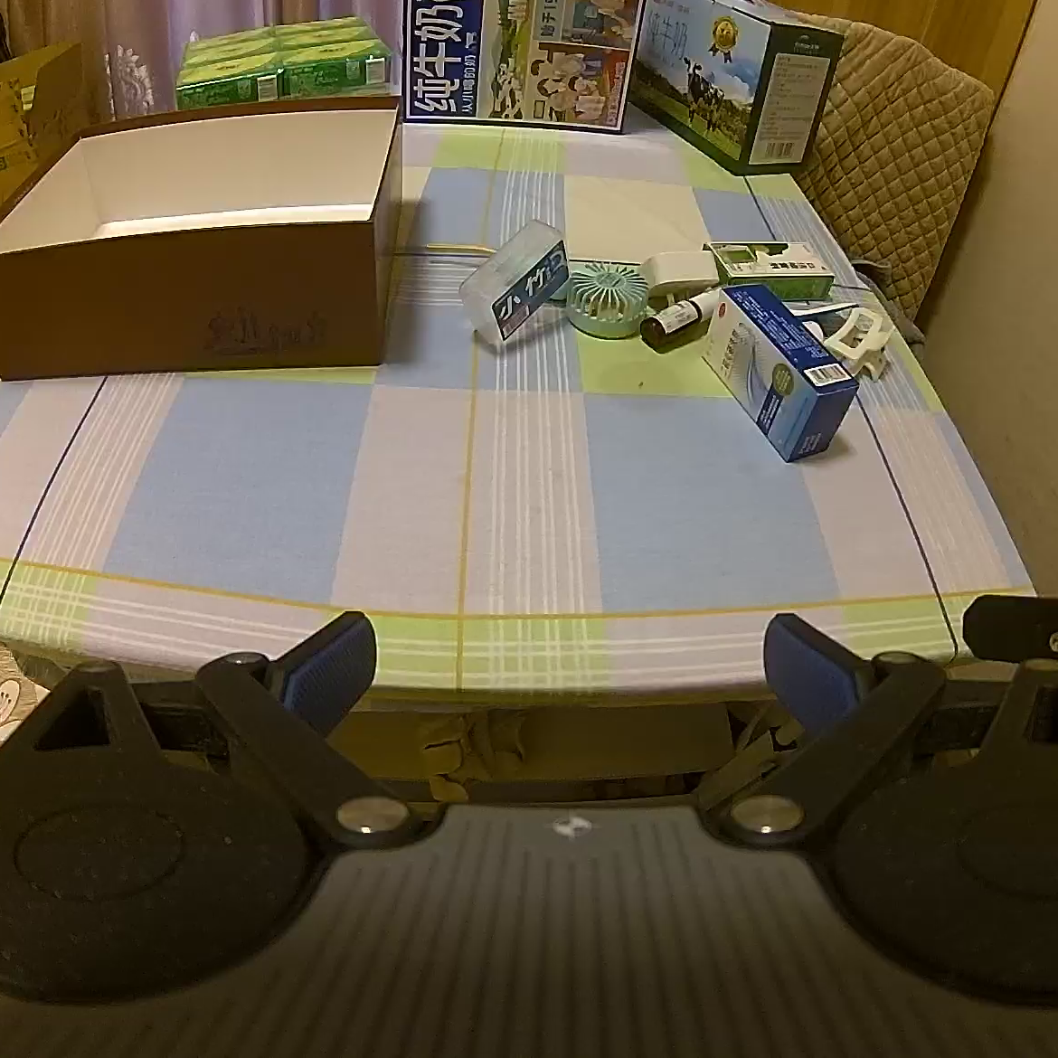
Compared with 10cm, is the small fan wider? No
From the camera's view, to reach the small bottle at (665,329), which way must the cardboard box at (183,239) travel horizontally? right
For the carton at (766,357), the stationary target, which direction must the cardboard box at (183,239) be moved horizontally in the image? right
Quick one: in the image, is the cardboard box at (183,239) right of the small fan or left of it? left
